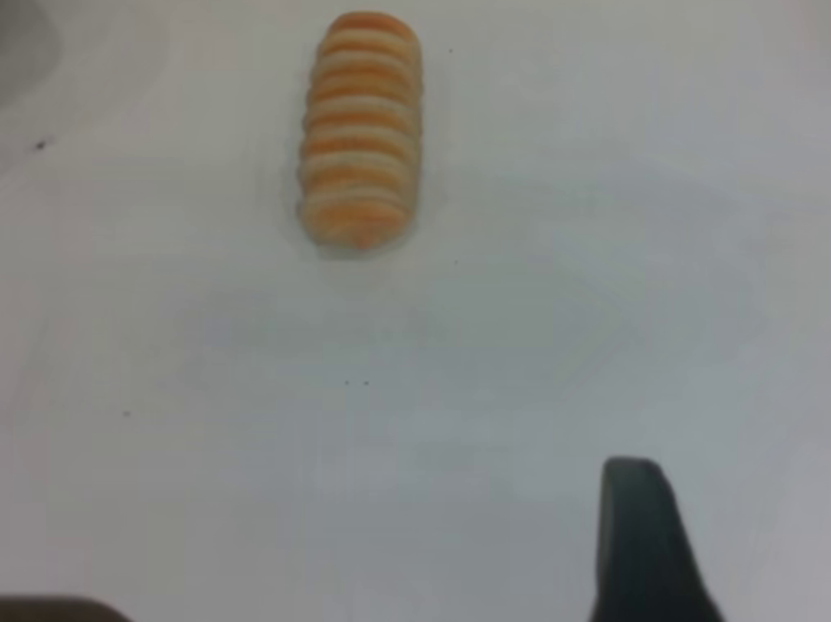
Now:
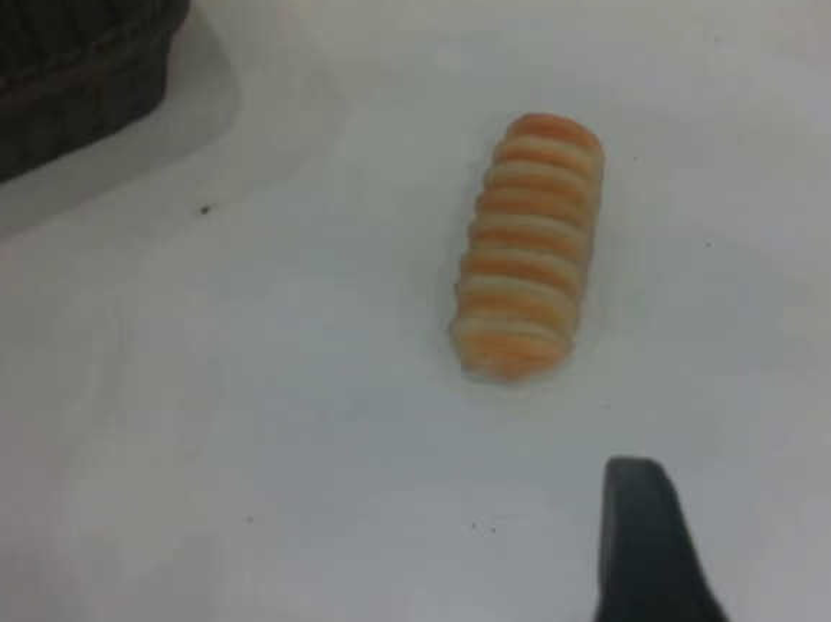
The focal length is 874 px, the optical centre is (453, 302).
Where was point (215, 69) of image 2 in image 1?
[33, 18]
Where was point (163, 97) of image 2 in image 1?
out of view
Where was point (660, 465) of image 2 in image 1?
[509, 305]
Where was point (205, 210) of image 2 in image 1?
[40, 145]
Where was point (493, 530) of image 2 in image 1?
[366, 384]
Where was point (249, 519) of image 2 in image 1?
[128, 414]
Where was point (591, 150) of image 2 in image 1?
[405, 37]
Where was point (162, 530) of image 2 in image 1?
[39, 439]
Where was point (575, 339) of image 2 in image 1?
[418, 211]
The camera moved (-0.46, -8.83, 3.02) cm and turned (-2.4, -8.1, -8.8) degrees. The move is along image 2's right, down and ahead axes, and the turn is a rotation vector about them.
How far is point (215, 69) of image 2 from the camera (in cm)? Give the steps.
In image 1: (33, 18)
Lens distortion: small
Corrected for the turn = (33, 18) rotated by (2.4, 8.1, 8.8) degrees = (219, -57)
Disparity in y = -57 - 69 = -126 px
Pixels from centre = -57 - 302 = -359 px
Depth = (focal length · move down - pixels from centre · move ahead) / disparity = (874 · (-8.83) - (-359) · 3.02) / (-126) = (-7717.42 - (-1084.18)) / (-126) = -6633.24 / (-126) = 52.6 cm
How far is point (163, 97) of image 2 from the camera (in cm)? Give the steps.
In image 1: out of view, so can't triangulate
Depth ≈ 51.4 cm
